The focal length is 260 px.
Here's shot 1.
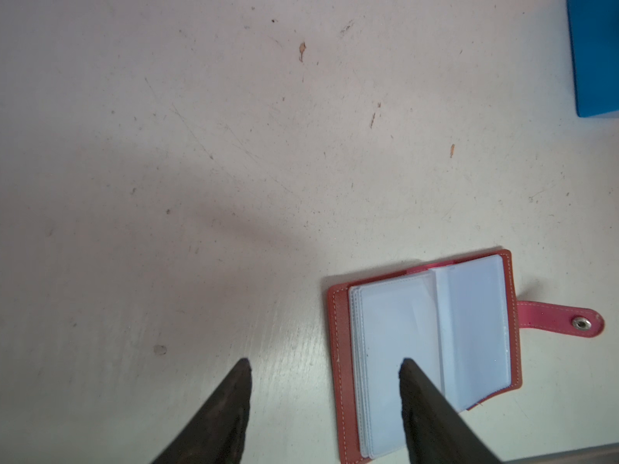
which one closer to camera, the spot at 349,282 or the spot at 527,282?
The spot at 349,282.

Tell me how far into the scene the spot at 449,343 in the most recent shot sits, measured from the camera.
17.2 cm.

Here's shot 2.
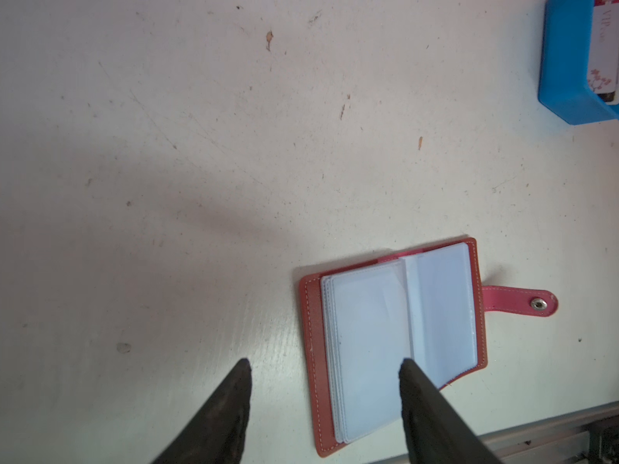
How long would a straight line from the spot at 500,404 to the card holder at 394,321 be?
16.6 cm.

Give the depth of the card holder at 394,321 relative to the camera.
16.3 cm.

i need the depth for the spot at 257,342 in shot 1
14.2 cm.

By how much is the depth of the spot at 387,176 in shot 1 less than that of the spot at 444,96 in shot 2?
3.5 cm.

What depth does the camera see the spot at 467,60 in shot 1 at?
18.7 cm.

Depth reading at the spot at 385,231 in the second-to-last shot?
16.5 cm.

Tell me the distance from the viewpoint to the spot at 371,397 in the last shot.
16.0 cm.

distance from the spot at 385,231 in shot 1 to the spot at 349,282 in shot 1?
4.0 cm.

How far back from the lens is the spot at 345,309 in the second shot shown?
15.3 cm.

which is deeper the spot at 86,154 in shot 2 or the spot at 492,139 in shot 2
The spot at 492,139 in shot 2.

